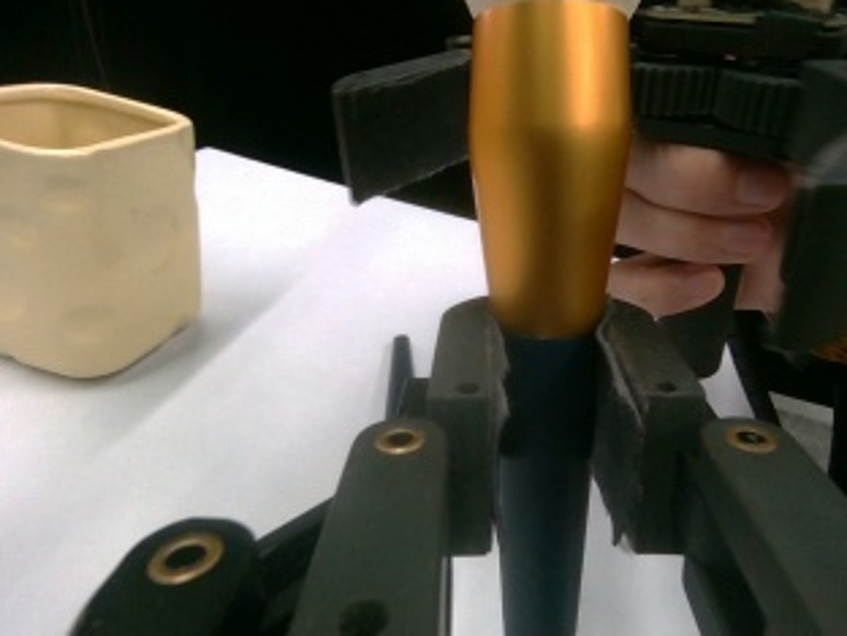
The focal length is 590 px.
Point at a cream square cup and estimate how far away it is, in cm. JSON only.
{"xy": [52, 167], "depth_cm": 21.0}
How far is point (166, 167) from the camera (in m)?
0.26
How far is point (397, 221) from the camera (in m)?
0.49
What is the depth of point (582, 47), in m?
0.07
